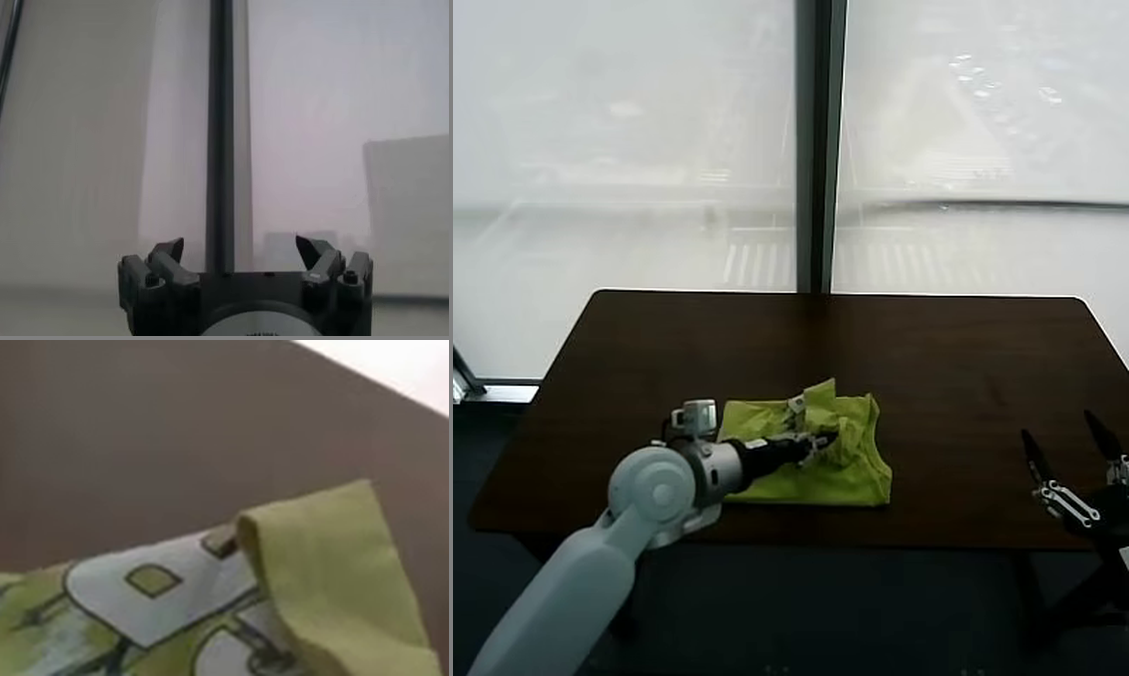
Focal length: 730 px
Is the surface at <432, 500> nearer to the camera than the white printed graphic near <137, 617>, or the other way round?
white printed graphic near <137, 617>
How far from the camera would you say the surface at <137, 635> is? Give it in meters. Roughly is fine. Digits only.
0.29
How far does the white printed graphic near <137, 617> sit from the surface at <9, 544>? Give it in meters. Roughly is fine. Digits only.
0.06
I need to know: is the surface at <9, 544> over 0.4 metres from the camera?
no
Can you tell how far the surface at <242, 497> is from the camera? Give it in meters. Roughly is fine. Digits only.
0.44
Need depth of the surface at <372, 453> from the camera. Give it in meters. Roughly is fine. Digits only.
0.60
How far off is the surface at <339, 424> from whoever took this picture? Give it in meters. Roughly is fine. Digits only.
0.60
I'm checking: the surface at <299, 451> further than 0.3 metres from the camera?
yes
